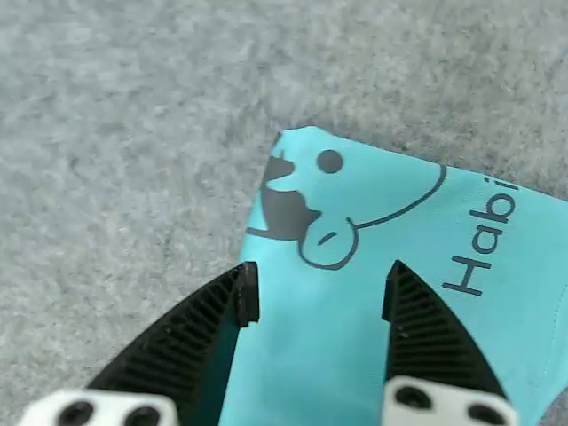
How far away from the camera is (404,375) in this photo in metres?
0.08

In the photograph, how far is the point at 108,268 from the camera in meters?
0.19

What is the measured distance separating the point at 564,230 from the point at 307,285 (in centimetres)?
11.8

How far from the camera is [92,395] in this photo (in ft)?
0.24

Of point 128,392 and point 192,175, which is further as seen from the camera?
point 192,175

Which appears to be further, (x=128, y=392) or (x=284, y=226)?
(x=284, y=226)

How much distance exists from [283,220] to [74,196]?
0.09m

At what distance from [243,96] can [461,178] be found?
0.10m

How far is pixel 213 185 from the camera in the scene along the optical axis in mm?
187

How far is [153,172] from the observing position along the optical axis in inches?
7.21

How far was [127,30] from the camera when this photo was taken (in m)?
0.17

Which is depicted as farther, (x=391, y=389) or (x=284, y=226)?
(x=284, y=226)

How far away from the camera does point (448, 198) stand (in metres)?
0.18

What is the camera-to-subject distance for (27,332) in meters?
0.18

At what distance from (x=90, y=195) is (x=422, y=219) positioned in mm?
148

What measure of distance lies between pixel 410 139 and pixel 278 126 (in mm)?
65

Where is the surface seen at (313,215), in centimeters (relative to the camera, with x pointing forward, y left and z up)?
(17.9, -1.8, -0.3)

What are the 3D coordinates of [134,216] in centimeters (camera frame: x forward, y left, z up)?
(18.5, 6.3, -0.4)

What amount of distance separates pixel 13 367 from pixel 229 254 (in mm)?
112

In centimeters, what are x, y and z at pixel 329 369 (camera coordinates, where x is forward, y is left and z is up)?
(18.6, -2.6, -7.4)

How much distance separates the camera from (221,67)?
7.16 inches
